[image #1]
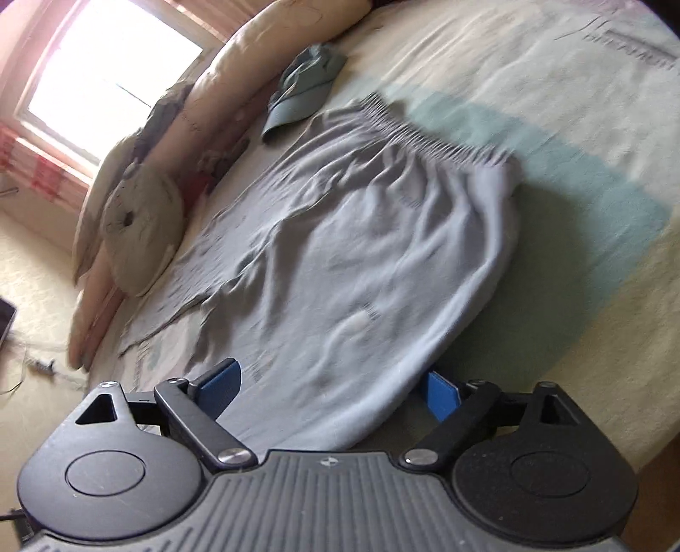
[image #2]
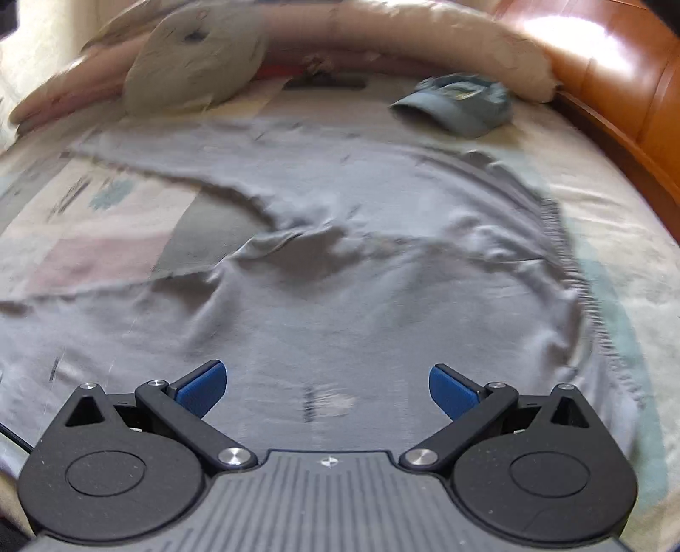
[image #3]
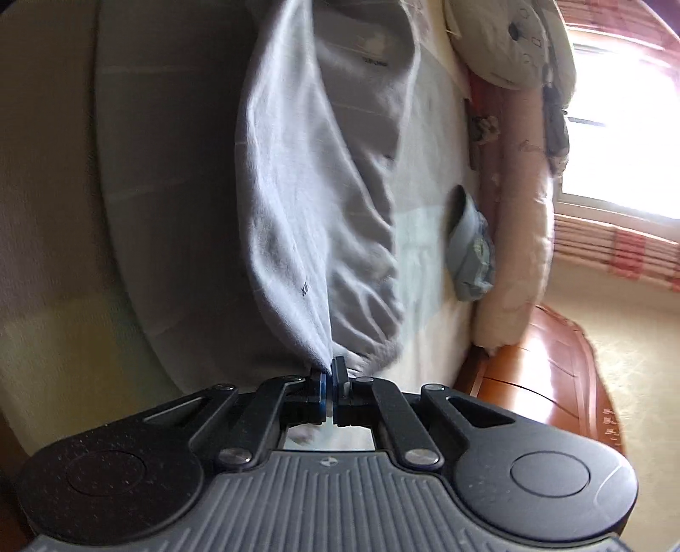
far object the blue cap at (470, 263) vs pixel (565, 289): Pixel (565, 289).
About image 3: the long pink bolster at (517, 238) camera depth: 28 inches.
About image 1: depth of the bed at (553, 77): 6 inches.
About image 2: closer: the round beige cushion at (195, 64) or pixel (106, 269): Pixel (106, 269).
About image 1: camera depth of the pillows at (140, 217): 27 inches.
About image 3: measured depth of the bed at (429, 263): 17 inches.
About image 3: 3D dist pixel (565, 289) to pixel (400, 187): 95 inches.
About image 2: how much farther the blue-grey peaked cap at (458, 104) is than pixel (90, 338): 9 inches.
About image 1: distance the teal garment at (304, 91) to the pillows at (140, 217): 20 inches.
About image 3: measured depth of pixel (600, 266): 68 inches.
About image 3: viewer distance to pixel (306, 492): 2 inches.
